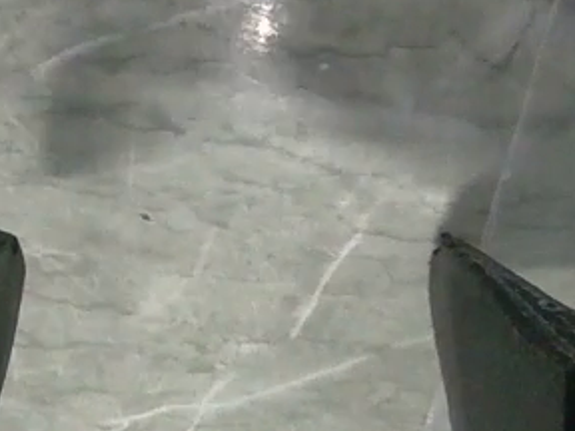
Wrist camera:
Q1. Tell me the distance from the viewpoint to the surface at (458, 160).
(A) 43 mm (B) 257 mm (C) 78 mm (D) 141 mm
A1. D

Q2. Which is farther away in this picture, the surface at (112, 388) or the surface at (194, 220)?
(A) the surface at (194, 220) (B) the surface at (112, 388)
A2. B

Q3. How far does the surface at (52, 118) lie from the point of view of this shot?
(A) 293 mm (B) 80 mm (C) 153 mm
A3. C

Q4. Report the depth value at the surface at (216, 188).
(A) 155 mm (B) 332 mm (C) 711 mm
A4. A

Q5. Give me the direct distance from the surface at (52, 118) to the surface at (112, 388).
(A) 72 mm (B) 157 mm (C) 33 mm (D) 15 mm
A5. A

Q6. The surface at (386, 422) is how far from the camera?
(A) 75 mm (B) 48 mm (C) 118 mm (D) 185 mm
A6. D

